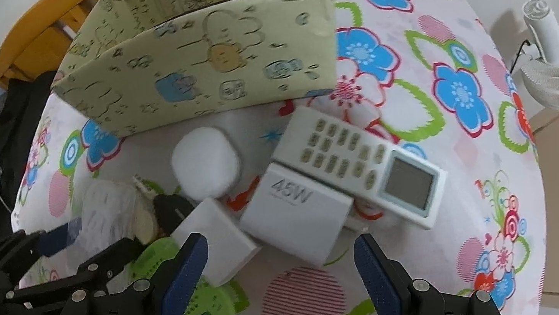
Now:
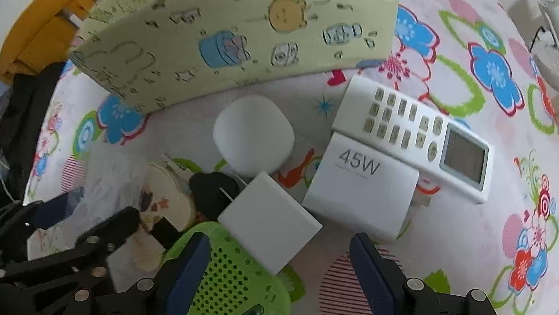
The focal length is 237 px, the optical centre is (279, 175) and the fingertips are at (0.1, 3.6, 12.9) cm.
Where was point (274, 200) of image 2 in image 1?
[215, 222]
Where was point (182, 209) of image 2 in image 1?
[146, 225]
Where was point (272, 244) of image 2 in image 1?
[215, 260]
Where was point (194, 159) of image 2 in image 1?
[159, 182]
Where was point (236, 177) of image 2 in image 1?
[189, 200]
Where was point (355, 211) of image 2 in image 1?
[286, 236]
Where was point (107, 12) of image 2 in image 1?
[85, 46]
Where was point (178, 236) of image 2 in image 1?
[143, 249]
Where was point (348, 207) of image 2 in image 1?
[279, 232]
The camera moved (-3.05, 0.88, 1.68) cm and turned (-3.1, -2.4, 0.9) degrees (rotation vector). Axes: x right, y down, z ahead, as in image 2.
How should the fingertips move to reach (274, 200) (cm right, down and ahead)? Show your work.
Match in image 1: (215, 222)
Lens distortion: small
With the camera's turn undone = (215, 222) rotated by (3.1, 2.4, -0.9) degrees = (227, 209)
Parallax in x = 227 - 274 = -47 px
Pixels from centre = 227 - 279 = -52 px
Depth = (focal length * move right - pixels from centre * move ahead) / parallax = (237 * (-3.05) - (-52) * 1.68) / (-47) = (-722.85 - (-87.36)) / (-47) = -635.49 / (-47) = 13.5 cm
Right of the camera = (x - centre x) * depth / focal length = (274 - 279) * 13.5 / 237 = -0.3 cm
Down from the camera = (y - centre y) * depth / focal length = (200 - 175) * 13.5 / 237 = 1.4 cm
Offset = (right, down, depth) - fingertips = (-0.3, 1.4, 13.5) - (0.1, 3.6, 12.9) = (-0.4, -2.2, 0.6) cm
Between the fingers? no
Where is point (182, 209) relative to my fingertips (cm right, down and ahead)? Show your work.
Match in image 1: (146, 225)
Lens distortion: too large to triangulate
Depth by eye: about 15.2 cm
Right of the camera: about -6.7 cm
Down from the camera: about 2.3 cm
Offset = (right, down, depth) - fingertips = (-6.7, 2.3, 15.2) - (0.1, 3.6, 12.9) = (-6.8, -1.3, 2.3) cm
Between the fingers? no
